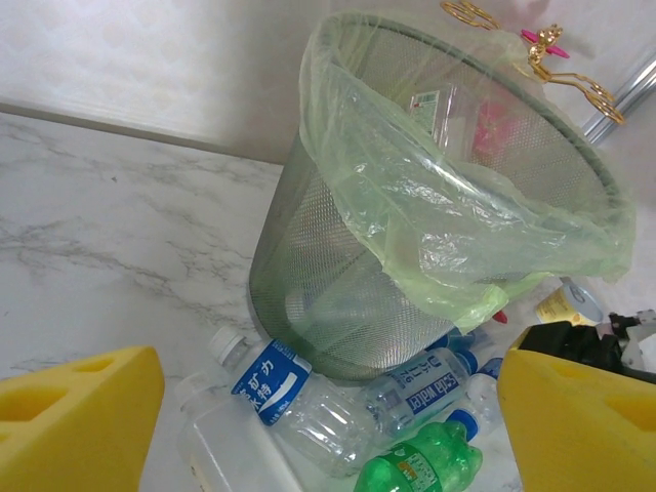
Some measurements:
[request] What are the components, in cm, of the vector that starts at the fingertips and ends at the blue label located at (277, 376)? Use camera axes x right, y down, z forward.
[reply] (-4.2, 8.1, 24.0)
